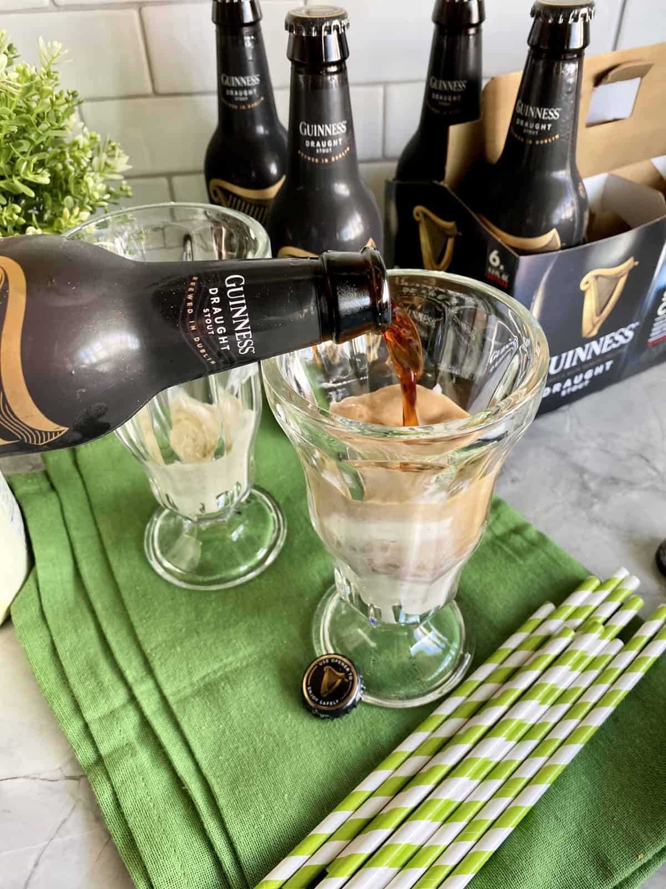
> How wide must the gripper open to fit around the beer bottle crown cap seen at (331, 687), in centimeters?
Around 2.9 centimetres, I'd say.
> Longest visible extent of the glass foot base seen at (396, 652), in centimeters?
Roughly 7.6 centimetres.
> Give me the depth of the beer bottle crown cap seen at (331, 687). Measure in centimeters.
The depth is 40.8 centimetres.
